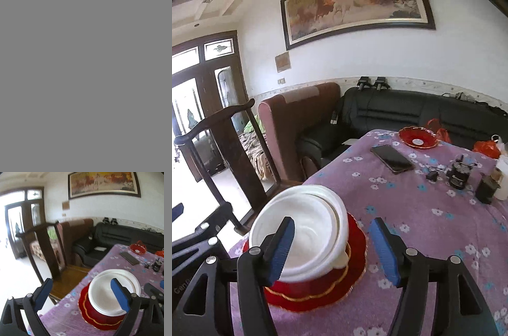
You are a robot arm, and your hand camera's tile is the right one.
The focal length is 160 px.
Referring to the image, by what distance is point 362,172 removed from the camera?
0.43m

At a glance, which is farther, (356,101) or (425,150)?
(356,101)

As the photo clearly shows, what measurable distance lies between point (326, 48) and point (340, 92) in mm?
620

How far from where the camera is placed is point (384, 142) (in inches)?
22.71

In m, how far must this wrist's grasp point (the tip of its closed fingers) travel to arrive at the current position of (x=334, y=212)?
0.09

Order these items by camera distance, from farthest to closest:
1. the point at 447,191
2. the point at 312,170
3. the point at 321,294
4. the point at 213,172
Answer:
the point at 213,172, the point at 312,170, the point at 447,191, the point at 321,294

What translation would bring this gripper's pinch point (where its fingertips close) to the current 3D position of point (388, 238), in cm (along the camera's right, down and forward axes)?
(3.6, -0.2, -3.9)

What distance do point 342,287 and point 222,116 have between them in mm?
745

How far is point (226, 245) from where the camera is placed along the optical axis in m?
1.02

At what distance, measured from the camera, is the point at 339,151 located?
1320 millimetres

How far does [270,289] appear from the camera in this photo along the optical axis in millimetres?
165

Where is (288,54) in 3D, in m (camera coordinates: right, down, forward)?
(-0.718, -1.674, 1.782)

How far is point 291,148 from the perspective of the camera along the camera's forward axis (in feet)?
4.51

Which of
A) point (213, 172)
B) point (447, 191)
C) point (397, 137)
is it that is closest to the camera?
point (447, 191)

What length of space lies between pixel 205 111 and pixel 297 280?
309.6 cm

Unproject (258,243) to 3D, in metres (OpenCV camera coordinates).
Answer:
(-0.117, 0.109, 0.190)

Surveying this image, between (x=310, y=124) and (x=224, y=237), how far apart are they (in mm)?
1381

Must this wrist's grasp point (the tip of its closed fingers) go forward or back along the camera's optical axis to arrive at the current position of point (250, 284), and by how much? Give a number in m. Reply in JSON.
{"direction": "back", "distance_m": 0.080}

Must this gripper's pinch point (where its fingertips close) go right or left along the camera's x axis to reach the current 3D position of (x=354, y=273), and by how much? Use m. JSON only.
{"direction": "right", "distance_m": 0.028}

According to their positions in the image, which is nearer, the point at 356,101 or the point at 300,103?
the point at 300,103

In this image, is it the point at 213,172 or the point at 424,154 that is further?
the point at 213,172

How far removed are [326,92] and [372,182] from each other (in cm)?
144.0

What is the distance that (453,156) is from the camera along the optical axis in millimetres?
463

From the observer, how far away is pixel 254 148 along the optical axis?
1651 millimetres

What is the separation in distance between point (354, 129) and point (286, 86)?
4.653 ft

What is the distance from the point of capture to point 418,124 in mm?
1253

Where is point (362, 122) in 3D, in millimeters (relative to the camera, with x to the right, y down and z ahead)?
(223, -443, 1508)
